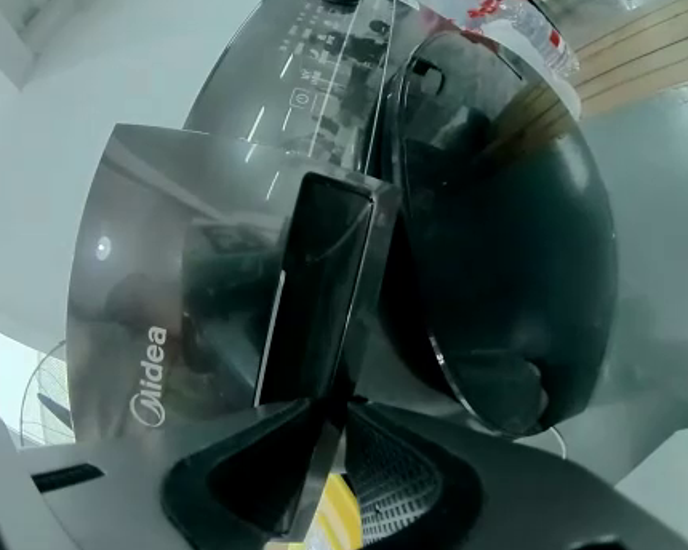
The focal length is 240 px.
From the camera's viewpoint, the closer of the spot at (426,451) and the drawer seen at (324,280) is the spot at (426,451).
